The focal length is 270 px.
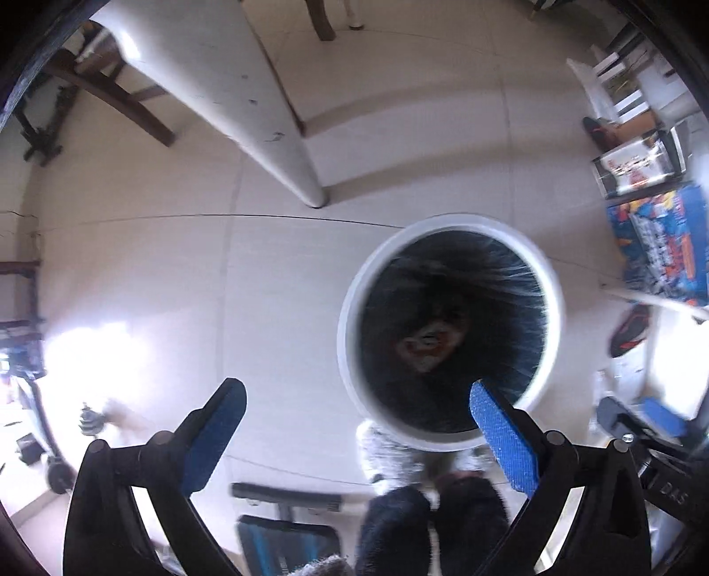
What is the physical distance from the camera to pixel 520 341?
0.29 meters

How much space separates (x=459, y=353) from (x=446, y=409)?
14.1 cm

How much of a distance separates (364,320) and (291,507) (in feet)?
2.00

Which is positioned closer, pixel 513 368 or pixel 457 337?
pixel 513 368

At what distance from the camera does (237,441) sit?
56.1 cm

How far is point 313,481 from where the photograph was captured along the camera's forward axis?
55.6cm

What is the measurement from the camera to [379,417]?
253mm

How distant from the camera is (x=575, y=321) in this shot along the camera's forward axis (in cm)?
48.6

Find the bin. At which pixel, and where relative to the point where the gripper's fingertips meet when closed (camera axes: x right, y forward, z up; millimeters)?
(349, 319), offset (-5, 118, 19)

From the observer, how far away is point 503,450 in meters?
0.07

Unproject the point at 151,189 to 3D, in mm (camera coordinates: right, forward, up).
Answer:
(-552, 527, 306)

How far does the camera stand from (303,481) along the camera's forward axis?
55.8 centimetres

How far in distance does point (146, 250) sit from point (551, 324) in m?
0.84

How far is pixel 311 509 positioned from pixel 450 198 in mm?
820

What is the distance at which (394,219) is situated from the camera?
1.629ft

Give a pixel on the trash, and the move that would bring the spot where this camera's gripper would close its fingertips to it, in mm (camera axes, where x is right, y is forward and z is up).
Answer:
[427,343], offset (122, 311, -34)

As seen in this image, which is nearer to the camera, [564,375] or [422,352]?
[422,352]

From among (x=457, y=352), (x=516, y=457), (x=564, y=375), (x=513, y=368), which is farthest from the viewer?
(x=564, y=375)

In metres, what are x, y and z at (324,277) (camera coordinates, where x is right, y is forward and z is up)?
(-0.059, 0.515, 0.048)
